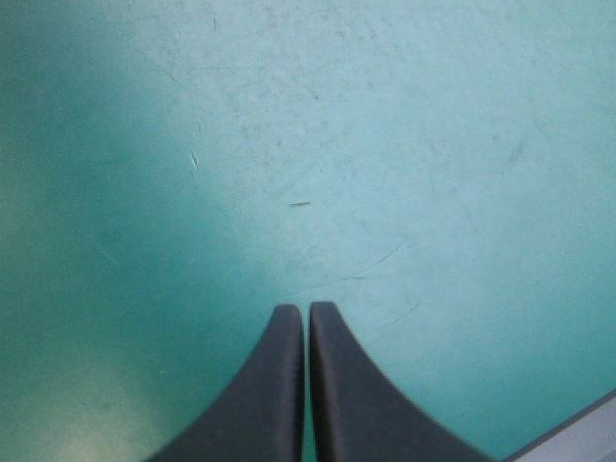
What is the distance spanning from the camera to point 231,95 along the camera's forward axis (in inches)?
8.87

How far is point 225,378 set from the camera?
203 millimetres

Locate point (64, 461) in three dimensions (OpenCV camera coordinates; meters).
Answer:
(-0.092, 0.087, 0.195)

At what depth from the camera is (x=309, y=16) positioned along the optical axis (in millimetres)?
234

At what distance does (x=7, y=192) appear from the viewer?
0.214 metres

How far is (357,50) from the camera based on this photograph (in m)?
0.232

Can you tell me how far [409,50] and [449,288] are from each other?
0.110m

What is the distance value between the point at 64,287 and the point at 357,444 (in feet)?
0.579

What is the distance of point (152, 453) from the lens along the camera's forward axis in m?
0.197

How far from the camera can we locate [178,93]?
0.737 ft

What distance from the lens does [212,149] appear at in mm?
220

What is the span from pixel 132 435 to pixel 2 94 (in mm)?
157

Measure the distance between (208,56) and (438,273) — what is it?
141mm

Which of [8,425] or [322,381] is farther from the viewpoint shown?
[8,425]

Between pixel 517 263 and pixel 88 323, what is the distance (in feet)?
0.586

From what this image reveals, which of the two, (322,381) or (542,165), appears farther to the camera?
(542,165)

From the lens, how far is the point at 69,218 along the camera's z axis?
0.697 feet

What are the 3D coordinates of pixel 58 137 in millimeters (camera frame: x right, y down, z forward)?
(-109, -41, 219)

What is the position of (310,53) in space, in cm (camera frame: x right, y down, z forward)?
(0.1, -8.2, 23.1)

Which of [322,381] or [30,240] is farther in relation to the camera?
[30,240]

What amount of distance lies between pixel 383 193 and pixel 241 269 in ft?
0.229
